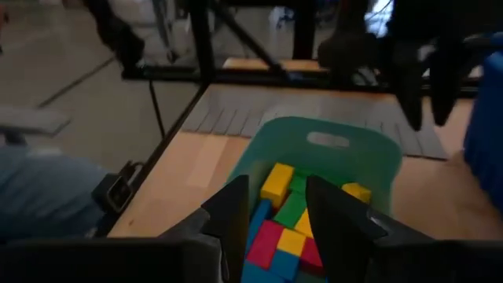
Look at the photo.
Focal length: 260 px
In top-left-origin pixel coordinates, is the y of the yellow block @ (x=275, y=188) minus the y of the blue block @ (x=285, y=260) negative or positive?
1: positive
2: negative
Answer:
2
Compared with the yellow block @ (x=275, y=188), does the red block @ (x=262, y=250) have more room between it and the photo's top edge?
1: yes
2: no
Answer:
1
